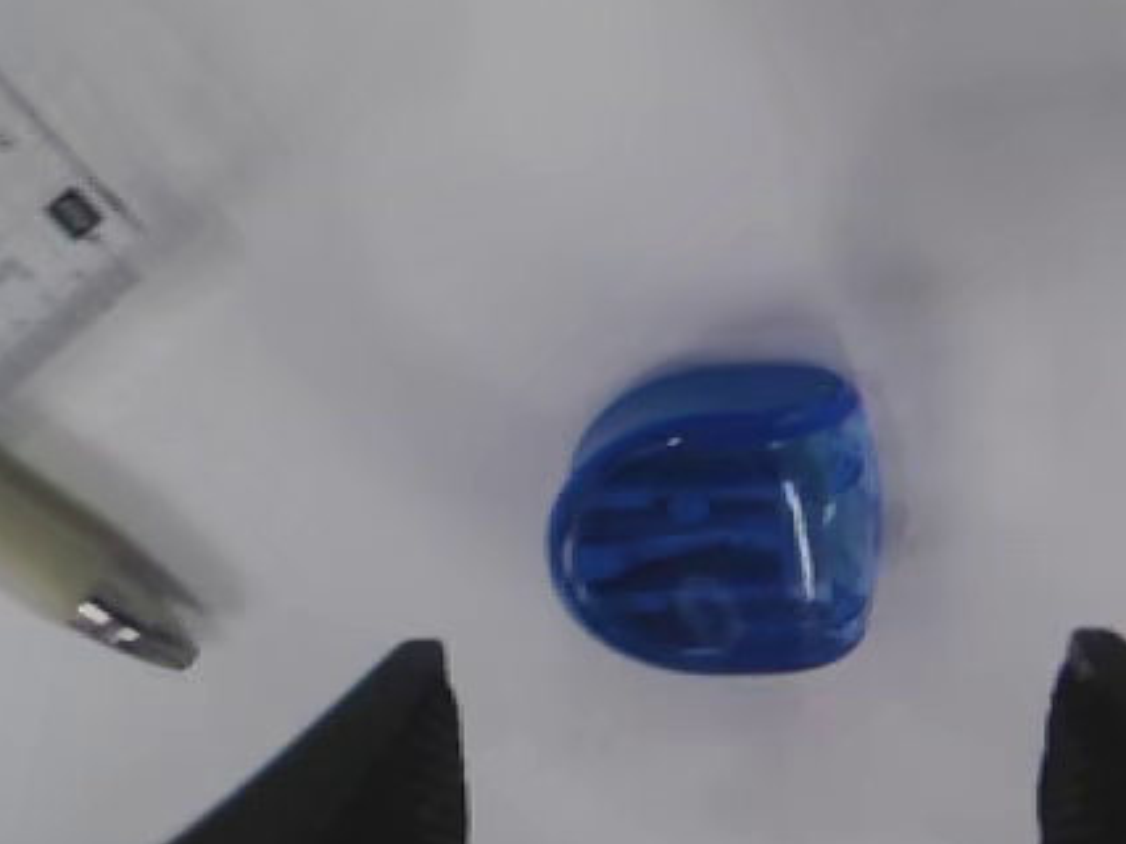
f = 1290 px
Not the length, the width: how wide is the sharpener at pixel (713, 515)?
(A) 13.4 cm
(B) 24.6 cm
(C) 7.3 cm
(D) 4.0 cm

D

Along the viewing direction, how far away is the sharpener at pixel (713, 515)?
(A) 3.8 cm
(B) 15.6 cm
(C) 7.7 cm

B

